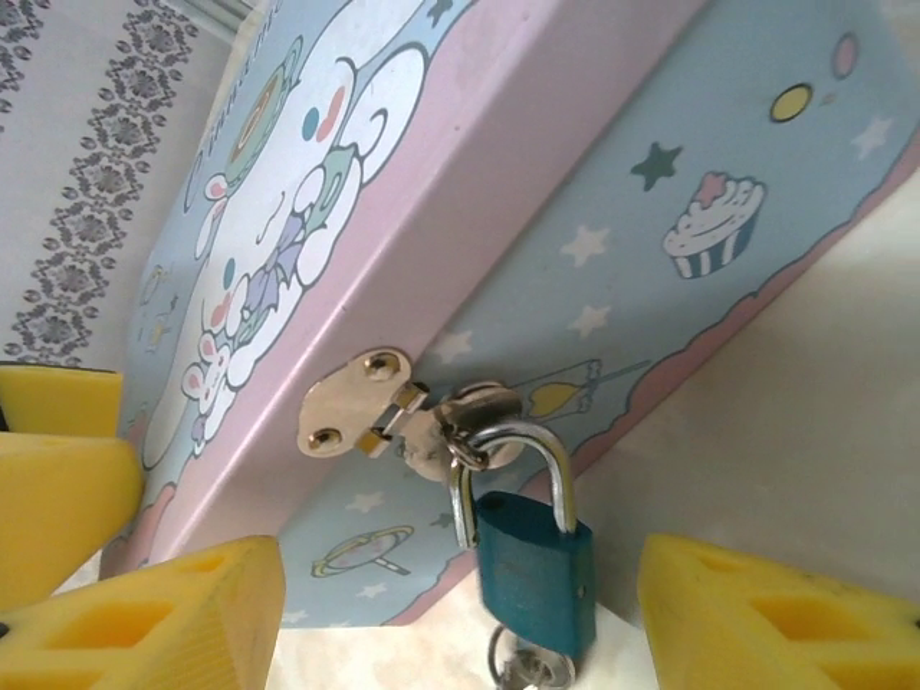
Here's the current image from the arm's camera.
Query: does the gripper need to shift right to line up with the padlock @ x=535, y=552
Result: Yep.
